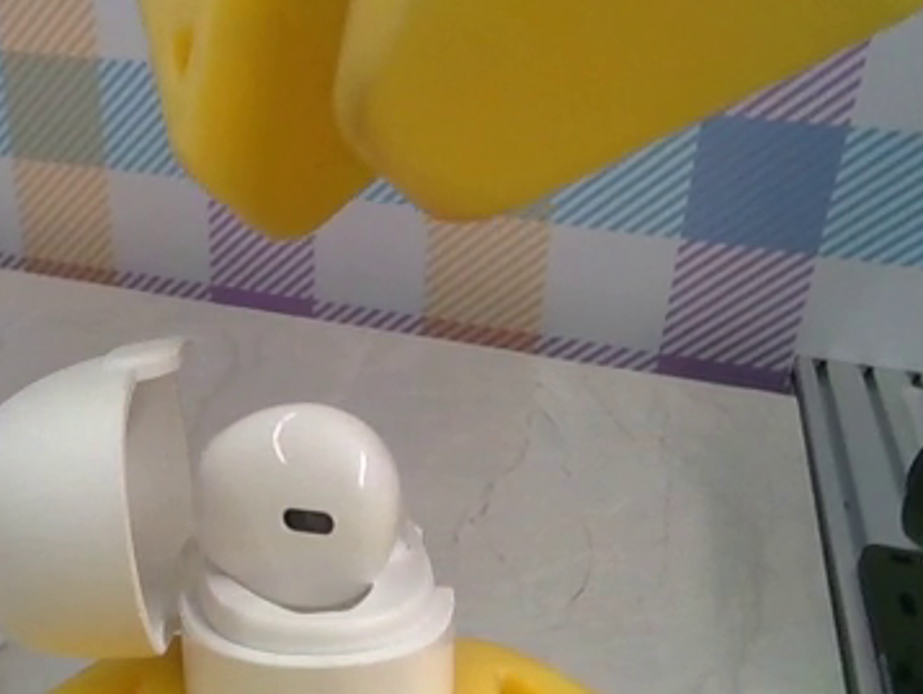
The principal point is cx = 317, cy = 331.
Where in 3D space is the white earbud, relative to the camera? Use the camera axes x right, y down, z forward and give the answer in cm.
(-0.1, 1.1, 6.8)
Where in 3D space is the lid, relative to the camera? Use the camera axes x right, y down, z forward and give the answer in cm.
(-1.6, 1.0, 6.6)
